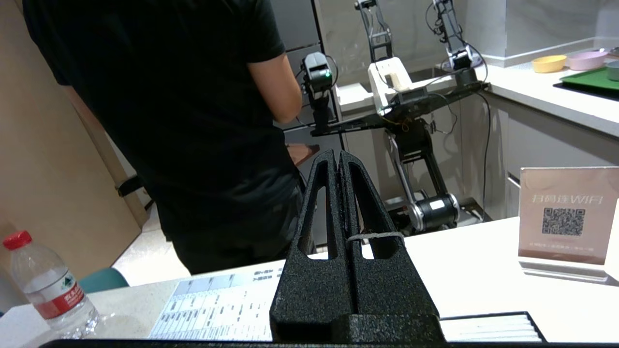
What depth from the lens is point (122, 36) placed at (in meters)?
0.54

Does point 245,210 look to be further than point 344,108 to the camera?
No

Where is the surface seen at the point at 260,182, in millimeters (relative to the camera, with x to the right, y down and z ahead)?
(-112, 9, 712)

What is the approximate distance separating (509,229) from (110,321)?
0.71 meters

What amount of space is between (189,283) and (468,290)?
48.7 cm

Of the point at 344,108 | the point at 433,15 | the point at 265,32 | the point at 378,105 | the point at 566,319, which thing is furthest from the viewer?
the point at 433,15

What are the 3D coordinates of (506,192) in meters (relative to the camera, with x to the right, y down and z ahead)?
(0.888, 0.062, 1.422)

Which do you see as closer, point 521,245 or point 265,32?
point 521,245

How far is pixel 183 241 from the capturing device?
75.2 centimetres

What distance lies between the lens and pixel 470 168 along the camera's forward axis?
1693 millimetres

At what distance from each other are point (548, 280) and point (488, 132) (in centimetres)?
117.5

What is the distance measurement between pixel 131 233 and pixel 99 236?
0.29 m

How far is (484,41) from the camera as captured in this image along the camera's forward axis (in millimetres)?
1622

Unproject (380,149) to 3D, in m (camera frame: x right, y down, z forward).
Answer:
(0.391, -0.164, 1.769)

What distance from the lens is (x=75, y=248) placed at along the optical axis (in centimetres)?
183.6

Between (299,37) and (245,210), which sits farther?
(299,37)

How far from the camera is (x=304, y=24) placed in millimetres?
1480

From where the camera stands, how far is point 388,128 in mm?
1340

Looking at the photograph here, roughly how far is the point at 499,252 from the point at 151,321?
0.58 metres

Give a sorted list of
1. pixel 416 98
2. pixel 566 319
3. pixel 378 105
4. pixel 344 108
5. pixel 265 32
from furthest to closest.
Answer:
pixel 344 108, pixel 378 105, pixel 416 98, pixel 265 32, pixel 566 319

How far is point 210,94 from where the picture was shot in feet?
2.00

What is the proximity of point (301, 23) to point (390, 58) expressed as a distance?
45.2 centimetres

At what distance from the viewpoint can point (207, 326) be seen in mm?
496
